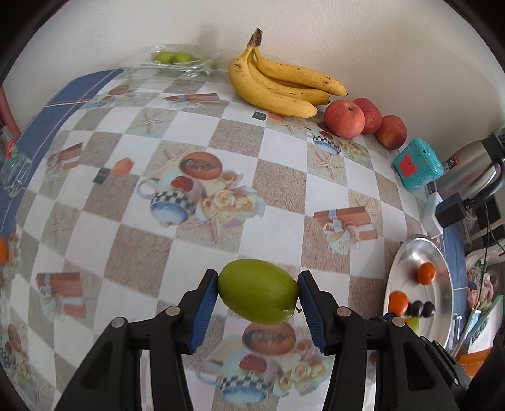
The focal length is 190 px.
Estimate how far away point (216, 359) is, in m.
0.143
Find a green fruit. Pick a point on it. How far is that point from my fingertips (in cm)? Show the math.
Where the fingertips would meet: pixel (255, 273), depth ~ 13.1 cm
Green fruit: pixel (258, 296), depth ~ 9.2 cm
Forward = object depth - fingertip depth = 9.2 - 13.1 = -3.9 cm
Right of the fingertips ~ 0.1 cm
Down from the fingertips ~ 0.2 cm
Total distance = sqrt(forward**2 + right**2 + down**2) = sqrt((-3.9)**2 + 0.1**2 + 0.2**2) = 3.9 cm
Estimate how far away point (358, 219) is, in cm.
23.6
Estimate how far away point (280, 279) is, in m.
0.098
